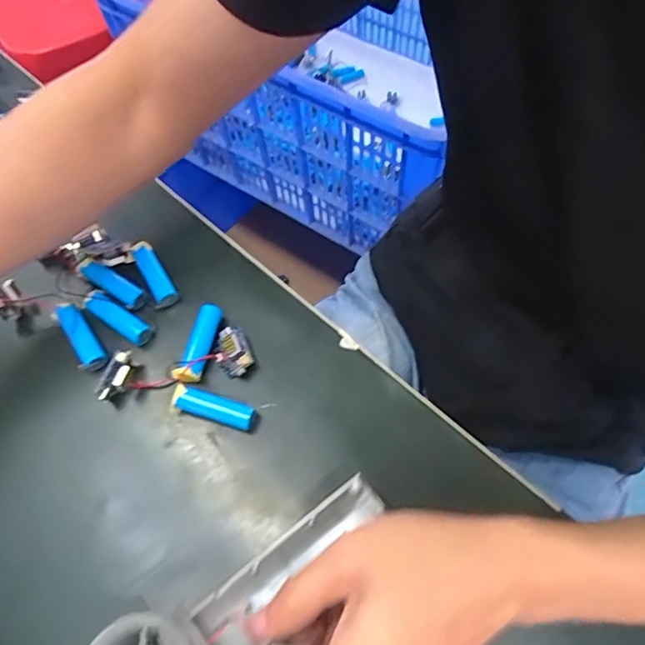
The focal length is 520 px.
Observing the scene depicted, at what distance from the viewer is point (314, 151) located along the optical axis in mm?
698

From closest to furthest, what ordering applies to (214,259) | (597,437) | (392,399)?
(392,399) < (214,259) < (597,437)

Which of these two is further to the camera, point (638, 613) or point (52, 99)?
point (52, 99)

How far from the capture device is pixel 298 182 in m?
0.803

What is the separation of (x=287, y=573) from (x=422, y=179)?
1.596 feet

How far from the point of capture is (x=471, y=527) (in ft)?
0.747

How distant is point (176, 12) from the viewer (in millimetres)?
269

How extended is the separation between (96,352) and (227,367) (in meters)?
0.087

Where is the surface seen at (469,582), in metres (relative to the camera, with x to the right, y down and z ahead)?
(0.060, 0.106, 0.212)

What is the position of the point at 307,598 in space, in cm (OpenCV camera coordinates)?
(-0.6, 12.0, 22.6)

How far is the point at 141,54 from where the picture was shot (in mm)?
277

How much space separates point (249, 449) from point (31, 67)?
3.008ft

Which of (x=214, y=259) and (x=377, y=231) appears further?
(x=377, y=231)

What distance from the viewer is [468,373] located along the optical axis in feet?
1.444

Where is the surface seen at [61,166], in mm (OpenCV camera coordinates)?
(-145, -87, 289)

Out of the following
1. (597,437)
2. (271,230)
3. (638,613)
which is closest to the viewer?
(638,613)

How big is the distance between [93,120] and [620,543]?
1.102ft

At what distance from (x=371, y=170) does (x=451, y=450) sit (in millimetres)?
447

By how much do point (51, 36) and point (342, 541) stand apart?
1066mm

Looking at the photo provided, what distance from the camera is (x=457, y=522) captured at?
23.0 cm

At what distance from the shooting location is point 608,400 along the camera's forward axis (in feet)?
1.363

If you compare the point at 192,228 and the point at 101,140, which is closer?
the point at 101,140

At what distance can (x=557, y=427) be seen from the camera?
0.435 metres
